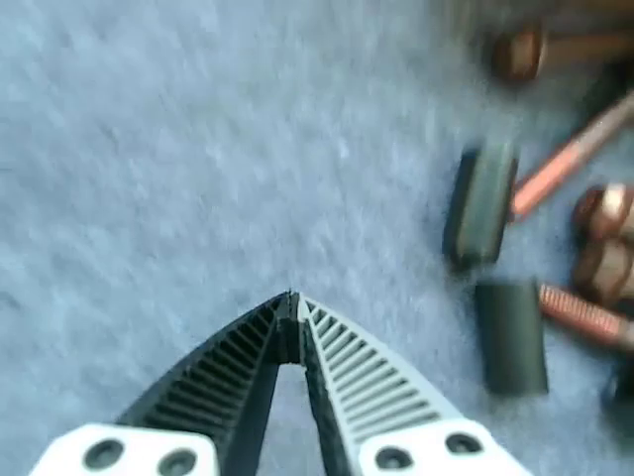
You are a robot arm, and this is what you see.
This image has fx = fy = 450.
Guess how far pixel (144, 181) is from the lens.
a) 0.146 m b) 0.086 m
a

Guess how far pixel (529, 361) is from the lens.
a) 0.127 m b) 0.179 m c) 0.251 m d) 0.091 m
a

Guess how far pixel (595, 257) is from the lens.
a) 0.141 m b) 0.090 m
a

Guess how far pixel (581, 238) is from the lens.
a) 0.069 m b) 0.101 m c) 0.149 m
c

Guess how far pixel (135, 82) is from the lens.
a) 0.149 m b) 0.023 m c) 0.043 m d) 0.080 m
a

